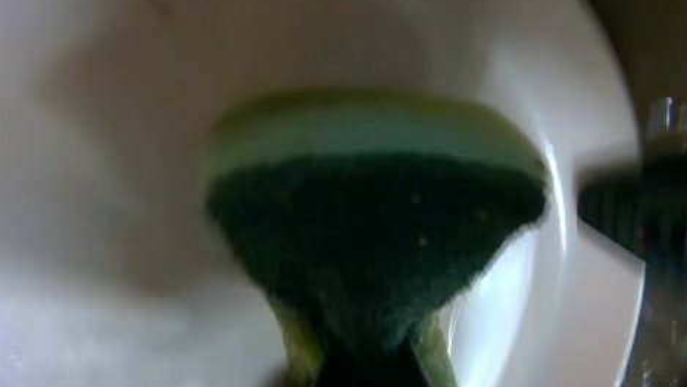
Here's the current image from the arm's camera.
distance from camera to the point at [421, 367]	78 mm.
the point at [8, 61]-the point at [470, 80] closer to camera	The point at [8, 61].
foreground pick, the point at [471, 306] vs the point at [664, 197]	The point at [664, 197].
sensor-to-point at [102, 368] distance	92 mm.
